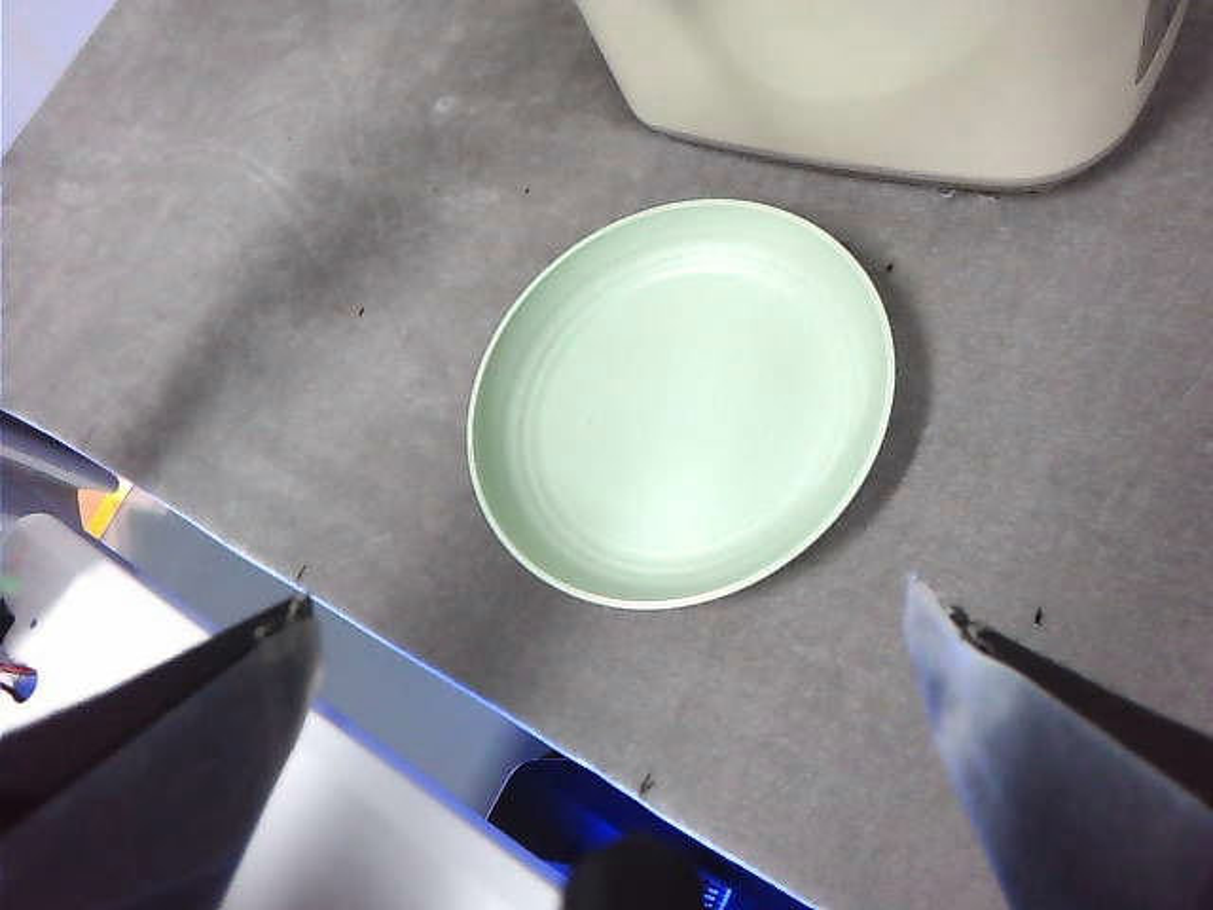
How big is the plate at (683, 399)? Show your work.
Actual size ≈ 19.5 cm
Edges: (520, 564), (841, 244)
Apparent size = √((841 − 520)² + (564 − 244)²) = 453 px
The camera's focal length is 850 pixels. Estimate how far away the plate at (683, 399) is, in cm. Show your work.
Depth = focal length × actual size ÷ apparent size = 850 × 19.5 ÷ 453 = 36.6 cm
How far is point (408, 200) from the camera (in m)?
0.520
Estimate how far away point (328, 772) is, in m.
0.397
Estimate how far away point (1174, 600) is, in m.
0.297
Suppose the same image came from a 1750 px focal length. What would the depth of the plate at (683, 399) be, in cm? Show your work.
Depth = focal length × actual size ÷ apparent size = 1750 × 19.5 ÷ 453 = 75.3 cm
